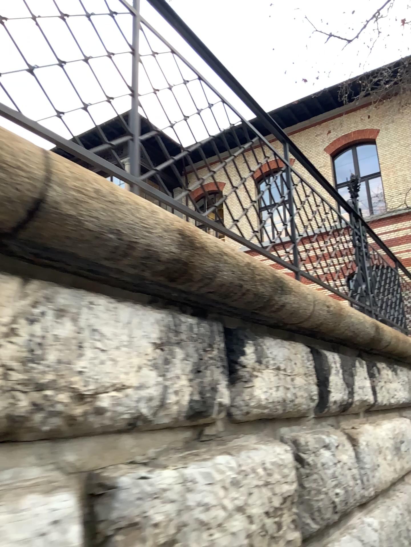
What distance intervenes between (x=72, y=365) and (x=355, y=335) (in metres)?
1.95

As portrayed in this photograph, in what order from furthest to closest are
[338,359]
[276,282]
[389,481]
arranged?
[389,481] > [338,359] > [276,282]

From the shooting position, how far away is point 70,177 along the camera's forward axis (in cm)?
91

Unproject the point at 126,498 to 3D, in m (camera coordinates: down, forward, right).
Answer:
(0.51, 1.00, -0.17)

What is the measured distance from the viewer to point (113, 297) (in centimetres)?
123

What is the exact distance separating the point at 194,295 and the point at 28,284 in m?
0.62

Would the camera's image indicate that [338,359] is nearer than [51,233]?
No

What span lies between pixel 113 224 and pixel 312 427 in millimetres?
1526

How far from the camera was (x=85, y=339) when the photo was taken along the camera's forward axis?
1.03 metres

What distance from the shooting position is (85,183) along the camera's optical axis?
0.95m

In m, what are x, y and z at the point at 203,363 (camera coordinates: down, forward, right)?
(0.30, 1.41, 0.00)

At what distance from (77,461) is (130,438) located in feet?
0.63

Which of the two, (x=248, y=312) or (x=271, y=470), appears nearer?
(x=271, y=470)

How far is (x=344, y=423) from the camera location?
2.47 m

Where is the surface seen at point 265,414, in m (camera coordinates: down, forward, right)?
(0.56, 1.72, 0.23)

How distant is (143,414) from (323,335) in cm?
139

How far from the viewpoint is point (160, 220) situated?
3.78 ft

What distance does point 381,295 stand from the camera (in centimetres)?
394

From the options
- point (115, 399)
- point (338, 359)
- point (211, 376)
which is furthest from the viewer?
point (338, 359)

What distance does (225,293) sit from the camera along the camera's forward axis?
4.91ft

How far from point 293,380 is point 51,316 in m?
1.25

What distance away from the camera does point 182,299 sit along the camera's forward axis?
149cm

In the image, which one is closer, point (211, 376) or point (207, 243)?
point (207, 243)
